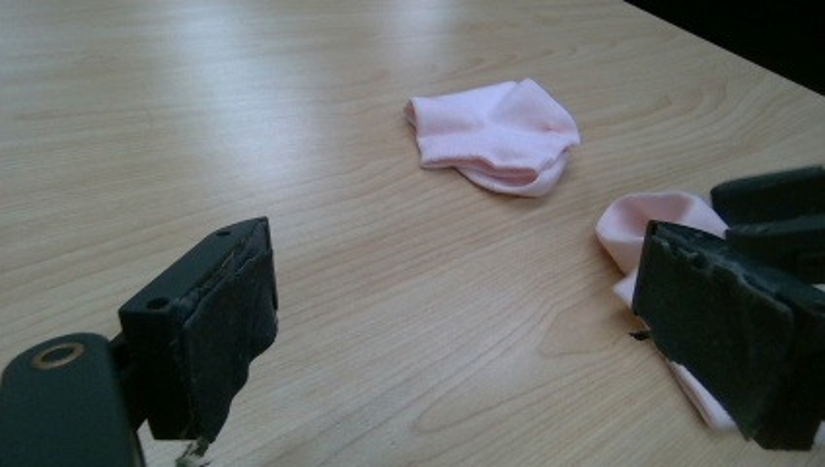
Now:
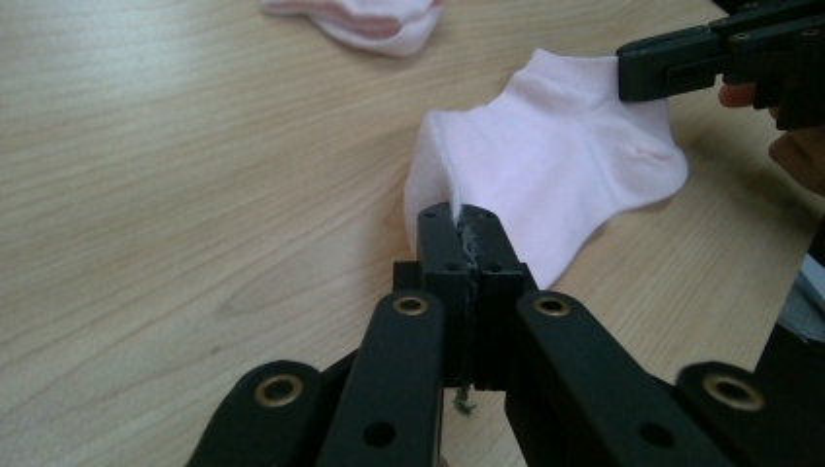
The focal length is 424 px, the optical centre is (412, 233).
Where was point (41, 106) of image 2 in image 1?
[280, 256]
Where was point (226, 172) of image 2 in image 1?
[406, 305]
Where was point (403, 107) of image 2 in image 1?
[542, 242]
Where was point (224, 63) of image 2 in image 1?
[397, 213]
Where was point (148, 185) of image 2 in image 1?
[352, 318]
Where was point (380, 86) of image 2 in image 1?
[520, 224]
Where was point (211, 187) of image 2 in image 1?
[396, 319]
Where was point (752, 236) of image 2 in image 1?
out of view
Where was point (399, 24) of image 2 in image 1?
[536, 173]
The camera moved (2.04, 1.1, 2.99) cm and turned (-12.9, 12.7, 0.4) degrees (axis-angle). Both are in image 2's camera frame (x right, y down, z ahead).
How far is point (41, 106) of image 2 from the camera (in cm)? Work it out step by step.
In image 1: (280, 256)
Lens distortion: small
Corrected for the turn = (280, 256) rotated by (12.9, -12.7, -0.4) degrees = (164, 158)
Parallax in x = 164 - 41 = 123 px
Pixels from centre = 164 - 412 = -248 px
Depth = (focal length * move right - pixels from centre * move ahead) / parallax = (424 * 2.04 - (-248) * 2.99) / 123 = (864.96 - (-741.52)) / 123 = 1606.48 / 123 = 13.1 cm
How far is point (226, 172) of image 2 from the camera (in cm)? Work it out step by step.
In image 1: (406, 305)
Lens distortion: small
Corrected for the turn = (406, 305) rotated by (12.9, -12.7, -0.4) degrees = (311, 209)
Parallax in x = 311 - 226 = 85 px
Pixels from centre = 311 - 412 = -101 px
Depth = (focal length * move right - pixels from centre * move ahead) / parallax = (424 * 2.04 - (-101) * 2.99) / 85 = (864.96 - (-301.99)) / 85 = 1166.95 / 85 = 13.7 cm
